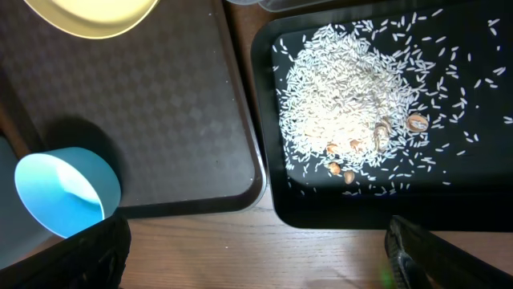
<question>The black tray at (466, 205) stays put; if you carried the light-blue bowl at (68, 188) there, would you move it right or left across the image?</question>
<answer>Right</answer>
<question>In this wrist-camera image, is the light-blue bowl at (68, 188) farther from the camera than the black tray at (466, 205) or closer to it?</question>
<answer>Farther</answer>
